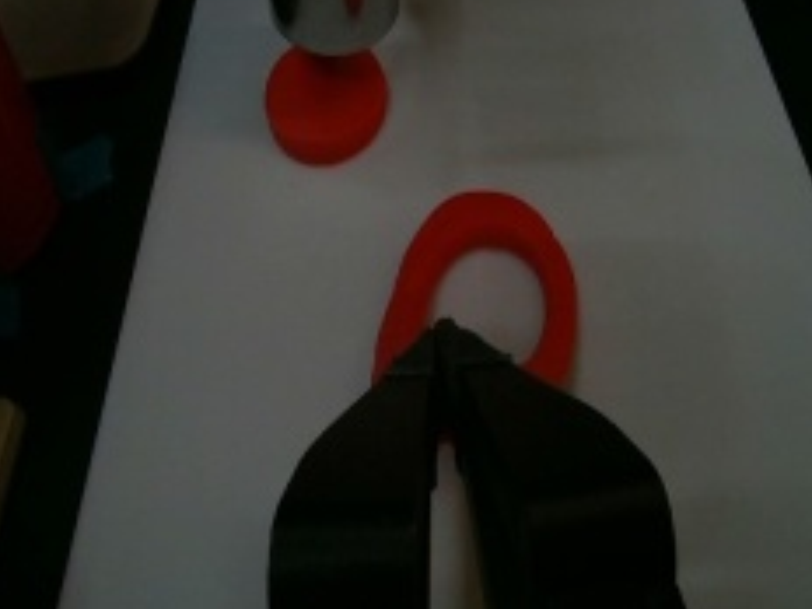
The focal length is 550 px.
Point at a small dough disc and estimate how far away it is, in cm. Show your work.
Position in the image: (330, 106)
Edges: (267, 108), (386, 108)
Size in the image = 386 - 267 = 119 px
True size ~ 5.0 cm
Distance from the camera = focal length * true size / size in the image = 550 * 5.0 / 119 = 23.1 cm
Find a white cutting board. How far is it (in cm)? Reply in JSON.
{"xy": [698, 197], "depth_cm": 21.0}
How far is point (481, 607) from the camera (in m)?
0.155
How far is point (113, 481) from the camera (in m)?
0.179
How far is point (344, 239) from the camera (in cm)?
21.3
